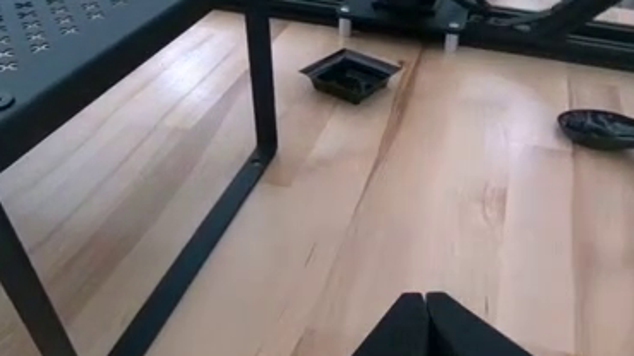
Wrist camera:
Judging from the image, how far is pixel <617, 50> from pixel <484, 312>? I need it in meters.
~0.36 meters

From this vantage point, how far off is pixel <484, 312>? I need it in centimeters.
~28 centimeters

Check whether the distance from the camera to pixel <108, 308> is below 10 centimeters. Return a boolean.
false

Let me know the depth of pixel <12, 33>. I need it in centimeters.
~21 centimeters

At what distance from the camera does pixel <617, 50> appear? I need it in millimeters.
~514 millimeters

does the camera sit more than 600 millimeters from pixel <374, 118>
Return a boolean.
false

